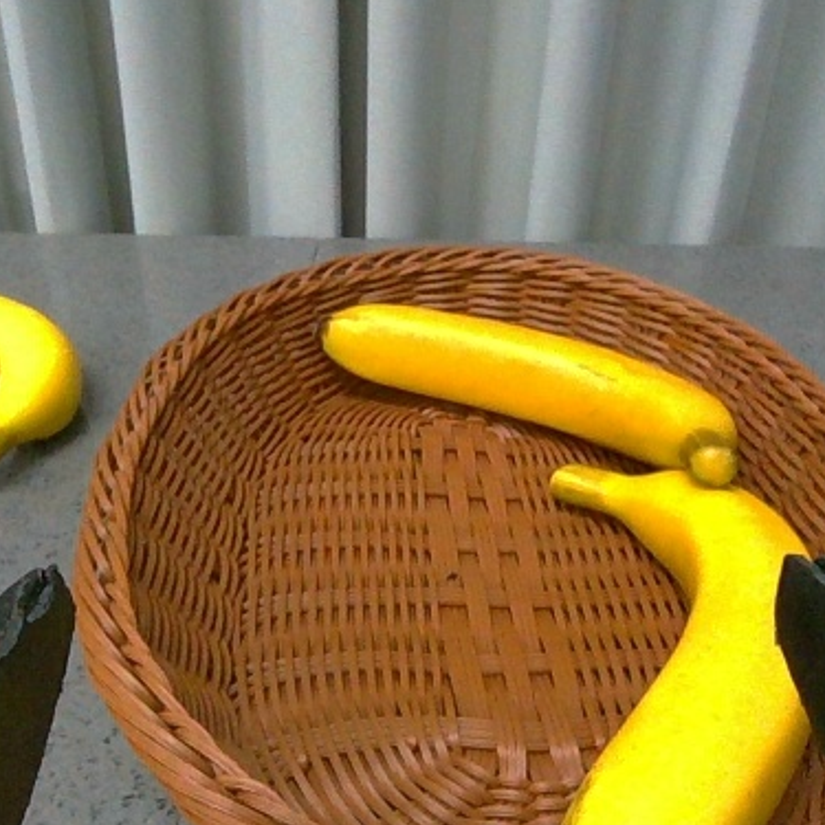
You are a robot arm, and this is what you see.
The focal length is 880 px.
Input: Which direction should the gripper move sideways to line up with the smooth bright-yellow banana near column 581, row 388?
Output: right
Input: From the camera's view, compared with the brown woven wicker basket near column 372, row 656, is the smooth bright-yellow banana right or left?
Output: right
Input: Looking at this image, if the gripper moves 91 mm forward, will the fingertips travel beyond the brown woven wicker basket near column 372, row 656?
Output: no
